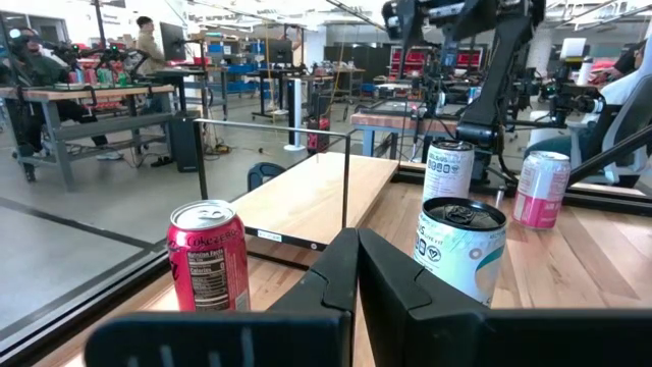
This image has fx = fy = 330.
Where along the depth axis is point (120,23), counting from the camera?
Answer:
4.06 m.
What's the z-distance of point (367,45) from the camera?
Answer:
4.24 m.
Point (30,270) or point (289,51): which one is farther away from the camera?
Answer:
Point (289,51).
